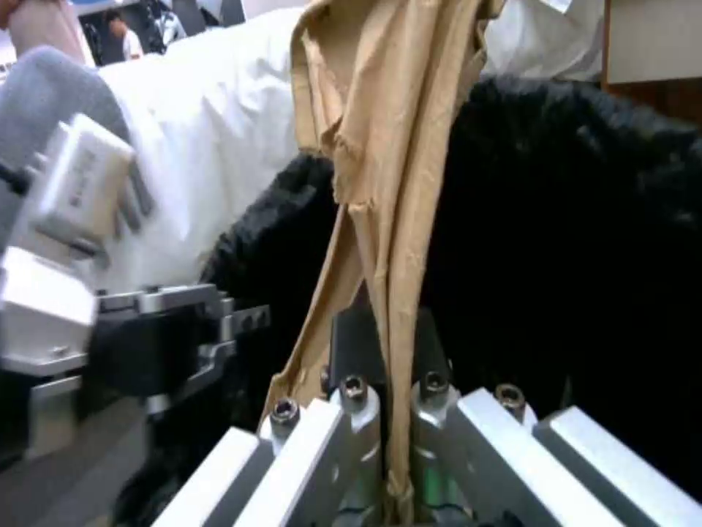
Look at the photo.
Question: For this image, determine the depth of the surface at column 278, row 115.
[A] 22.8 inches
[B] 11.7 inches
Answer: A

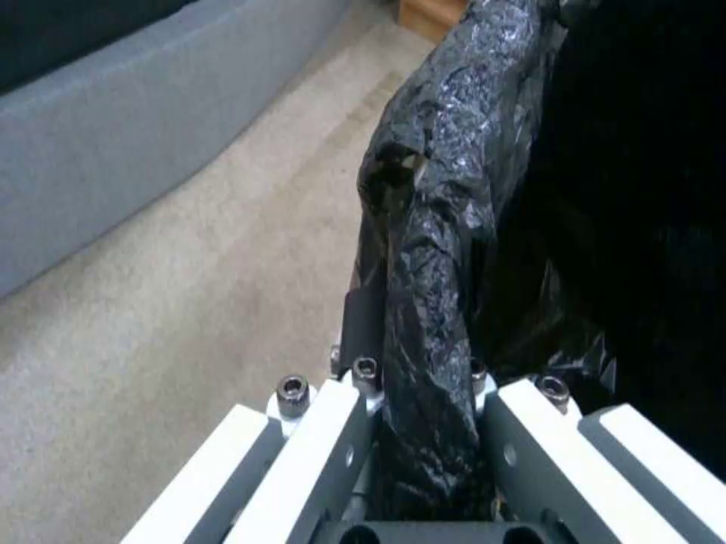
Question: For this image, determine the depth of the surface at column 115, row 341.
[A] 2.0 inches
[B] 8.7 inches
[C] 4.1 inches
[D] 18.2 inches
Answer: D

